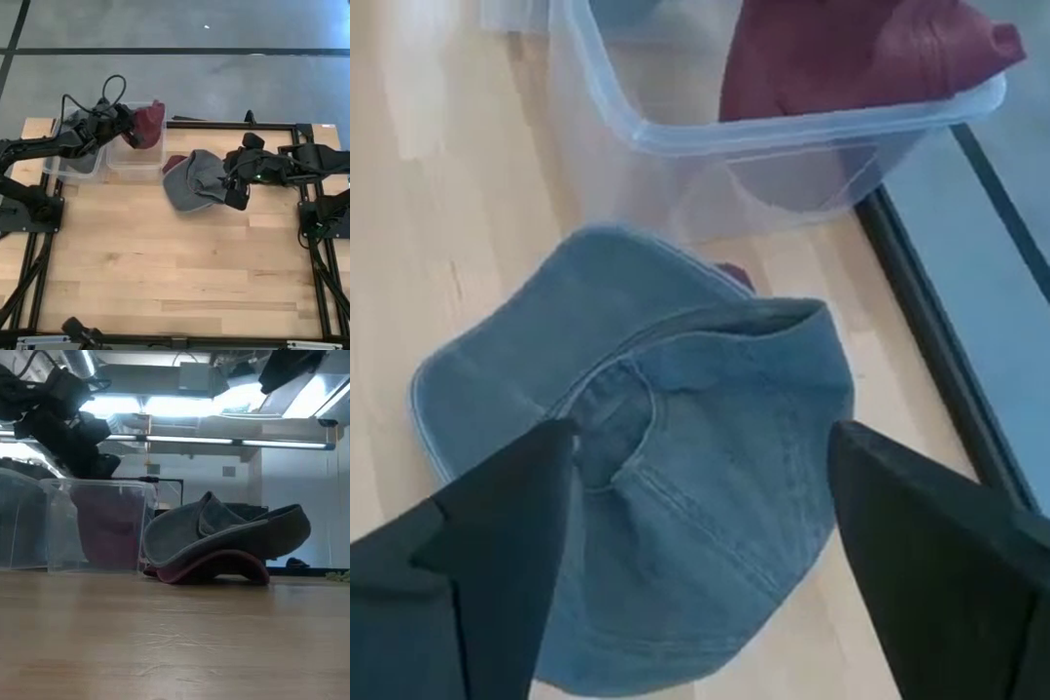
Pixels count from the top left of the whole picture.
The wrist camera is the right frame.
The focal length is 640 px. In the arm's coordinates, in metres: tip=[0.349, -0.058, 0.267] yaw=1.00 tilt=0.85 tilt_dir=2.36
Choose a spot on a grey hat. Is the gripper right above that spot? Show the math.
Grey hat: at (649, 489)
Where the gripper would land: (550, 597)
Offset right in the picture ≈ 0.041 m
Offset up in the picture ≈ 0.048 m
Picture right, in the arm's axes = (cos(yaw), sin(yaw)) = (cos(1.00), sin(1.00)) = (0.540, 0.841)
Picture up, in the arm's axes = (-sin(yaw), cos(yaw)) = (-0.841, 0.540)
Move = offset right × picture right + offset up × picture up = 0.041 × (0.540, 0.841) + 0.048 × (-0.841, 0.540) = (-0.018, 0.060) m
Goal = tip + move = (0.349, -0.058) + (-0.018, 0.060) = (0.331, 0.002) m
Distance to move = √((-0.018)² + 0.060²) = 0.063 m
Lined up (within 0.02 m)? 0.063 ≥ 0.02, so no
